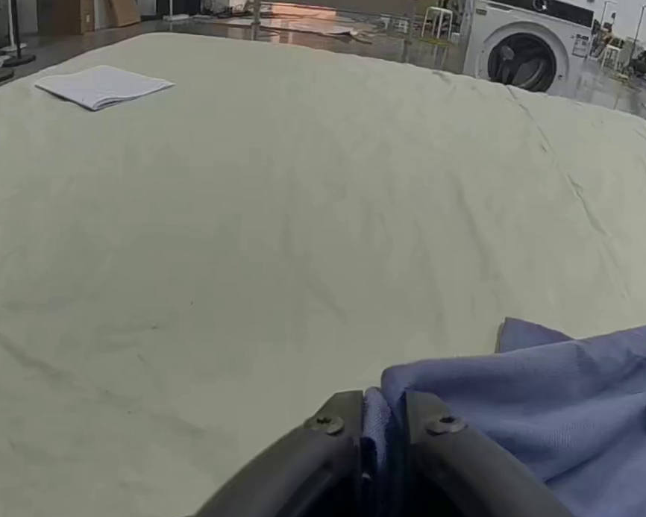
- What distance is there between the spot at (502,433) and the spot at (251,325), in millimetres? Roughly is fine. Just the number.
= 165
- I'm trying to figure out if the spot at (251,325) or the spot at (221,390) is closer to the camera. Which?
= spot at (221,390)
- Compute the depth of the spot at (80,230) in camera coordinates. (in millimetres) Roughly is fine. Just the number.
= 317
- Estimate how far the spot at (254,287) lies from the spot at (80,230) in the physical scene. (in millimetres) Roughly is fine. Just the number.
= 162
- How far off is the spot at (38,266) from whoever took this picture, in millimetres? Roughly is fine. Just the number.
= 280
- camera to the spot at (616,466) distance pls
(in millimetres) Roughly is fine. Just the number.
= 141
